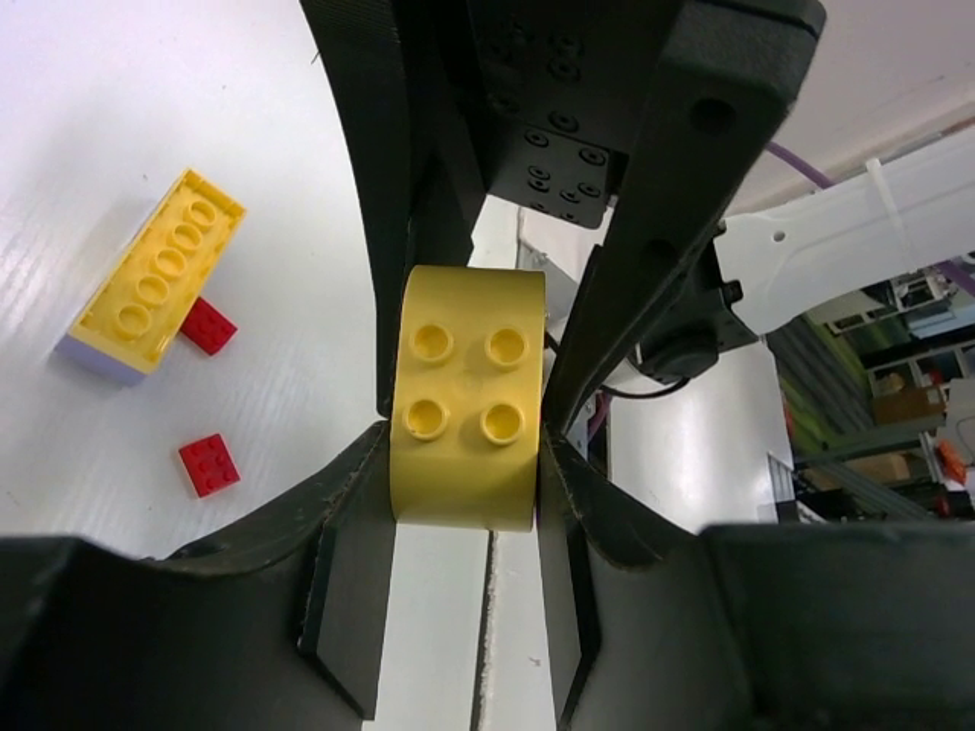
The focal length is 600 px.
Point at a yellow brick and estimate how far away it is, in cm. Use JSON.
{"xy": [473, 331], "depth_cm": 13.2}
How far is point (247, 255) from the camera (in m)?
0.317
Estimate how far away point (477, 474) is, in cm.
12.7
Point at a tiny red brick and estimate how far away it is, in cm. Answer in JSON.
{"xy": [207, 463], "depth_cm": 25.9}
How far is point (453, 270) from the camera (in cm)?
13.8
